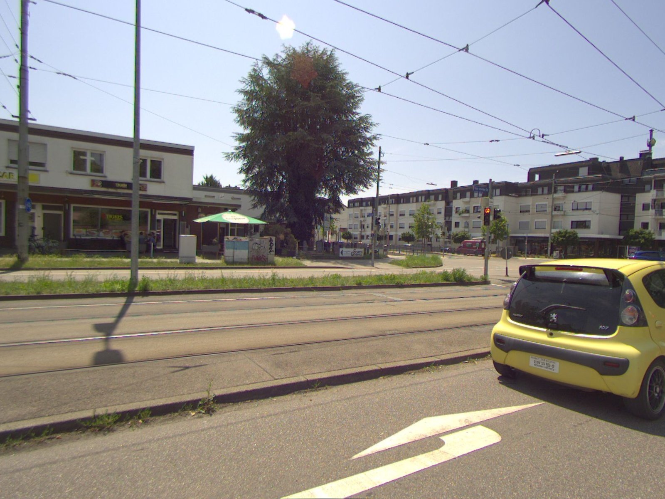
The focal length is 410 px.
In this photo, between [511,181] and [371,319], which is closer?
[371,319]

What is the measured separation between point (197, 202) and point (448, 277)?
20970 millimetres

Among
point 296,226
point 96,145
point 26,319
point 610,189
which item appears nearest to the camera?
point 26,319

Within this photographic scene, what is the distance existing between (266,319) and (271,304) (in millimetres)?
1415

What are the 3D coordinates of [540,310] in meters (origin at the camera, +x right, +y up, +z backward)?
(2.25, -0.64, -4.45)

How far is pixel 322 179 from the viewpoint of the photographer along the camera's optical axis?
4036 cm

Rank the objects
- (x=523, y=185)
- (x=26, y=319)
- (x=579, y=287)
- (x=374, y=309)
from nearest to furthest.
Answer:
(x=579, y=287), (x=26, y=319), (x=374, y=309), (x=523, y=185)

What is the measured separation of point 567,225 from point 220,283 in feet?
226

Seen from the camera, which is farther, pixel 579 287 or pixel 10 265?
pixel 10 265

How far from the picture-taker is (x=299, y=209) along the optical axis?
3862 cm

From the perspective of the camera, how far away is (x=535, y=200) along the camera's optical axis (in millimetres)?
70230

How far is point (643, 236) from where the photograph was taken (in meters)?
58.1

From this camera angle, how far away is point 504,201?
240 feet

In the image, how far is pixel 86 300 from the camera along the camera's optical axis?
8544 millimetres

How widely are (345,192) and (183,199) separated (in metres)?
16.9

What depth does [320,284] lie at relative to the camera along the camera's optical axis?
1231cm

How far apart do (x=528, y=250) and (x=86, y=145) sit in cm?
6776

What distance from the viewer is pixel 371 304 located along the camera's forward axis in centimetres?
952

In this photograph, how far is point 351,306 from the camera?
913 cm

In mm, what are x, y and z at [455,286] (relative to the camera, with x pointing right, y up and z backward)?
(4218, -1214, -14116)

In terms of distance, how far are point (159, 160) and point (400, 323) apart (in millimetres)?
23149

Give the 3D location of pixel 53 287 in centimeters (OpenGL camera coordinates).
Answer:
(-617, -80, -899)

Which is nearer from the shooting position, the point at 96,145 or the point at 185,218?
the point at 96,145
